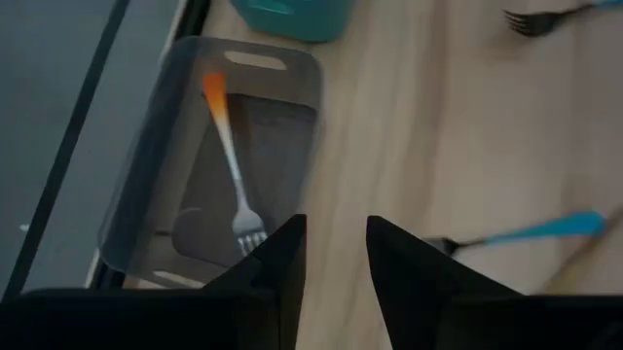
Query: I'd like the distance from the camera to the surface at column 270, row 272. Round it.
Result: 7 cm
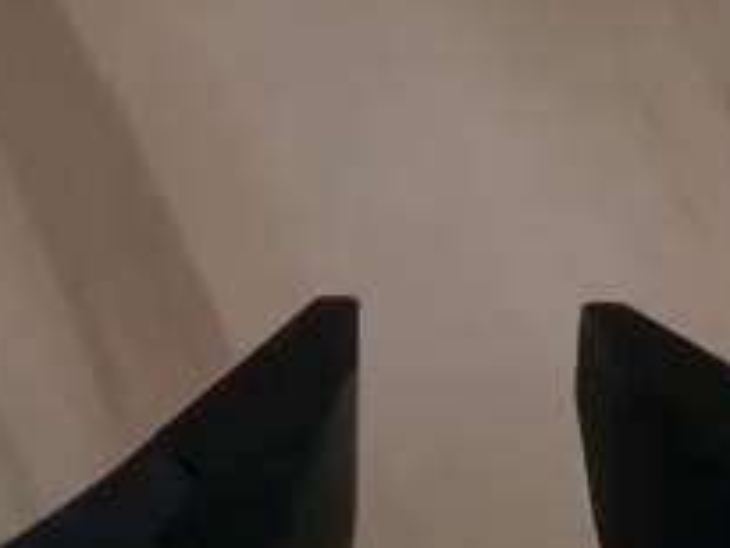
Query: I'd like the distance from the camera to the surface at column 692, row 393. Round it.
Result: 8 cm
